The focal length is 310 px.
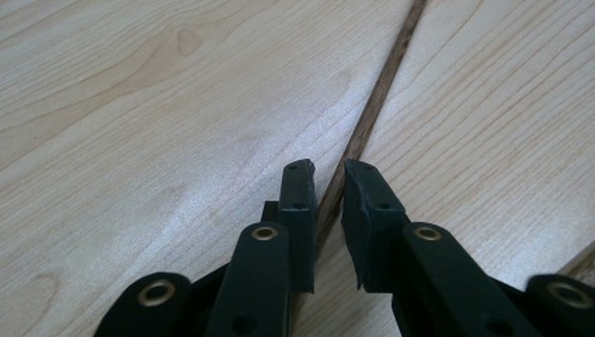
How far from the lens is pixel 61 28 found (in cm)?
14.0

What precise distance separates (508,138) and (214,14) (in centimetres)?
14.0

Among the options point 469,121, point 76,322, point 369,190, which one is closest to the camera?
point 369,190

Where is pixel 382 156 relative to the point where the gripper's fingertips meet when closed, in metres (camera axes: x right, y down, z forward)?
(0.023, -0.012, 0.005)

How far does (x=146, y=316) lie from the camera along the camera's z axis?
0.053 metres

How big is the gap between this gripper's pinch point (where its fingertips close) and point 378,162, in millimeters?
24

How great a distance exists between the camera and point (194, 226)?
11.0 centimetres

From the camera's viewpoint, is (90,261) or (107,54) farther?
(107,54)

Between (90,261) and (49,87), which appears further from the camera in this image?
(49,87)

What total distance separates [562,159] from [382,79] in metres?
0.076

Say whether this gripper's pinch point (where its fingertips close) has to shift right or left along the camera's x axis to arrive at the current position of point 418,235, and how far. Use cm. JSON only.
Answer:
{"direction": "right", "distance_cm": 1.8}

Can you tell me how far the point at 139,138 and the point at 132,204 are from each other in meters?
0.027

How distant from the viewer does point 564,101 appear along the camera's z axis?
4.97 inches

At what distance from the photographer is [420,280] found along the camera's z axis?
58mm

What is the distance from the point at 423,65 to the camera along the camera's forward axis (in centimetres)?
13.3

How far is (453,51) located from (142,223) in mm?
148

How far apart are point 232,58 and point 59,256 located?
10.1 cm

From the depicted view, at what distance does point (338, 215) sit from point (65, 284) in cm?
9.6

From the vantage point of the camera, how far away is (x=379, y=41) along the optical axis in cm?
13.7

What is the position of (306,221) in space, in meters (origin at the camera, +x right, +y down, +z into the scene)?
(0.002, 0.013, 0.075)

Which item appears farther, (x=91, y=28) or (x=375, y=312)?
(x=91, y=28)

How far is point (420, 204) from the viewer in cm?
11.2

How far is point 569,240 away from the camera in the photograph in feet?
0.352

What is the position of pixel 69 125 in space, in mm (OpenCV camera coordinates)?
(-94, -18, 124)

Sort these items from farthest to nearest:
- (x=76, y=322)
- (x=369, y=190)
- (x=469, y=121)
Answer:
1. (x=469, y=121)
2. (x=76, y=322)
3. (x=369, y=190)

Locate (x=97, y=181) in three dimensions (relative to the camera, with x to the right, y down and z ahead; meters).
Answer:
(-0.077, 0.005, 0.116)

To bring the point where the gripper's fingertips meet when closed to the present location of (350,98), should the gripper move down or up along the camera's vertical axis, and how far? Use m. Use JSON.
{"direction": "up", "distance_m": 0.037}
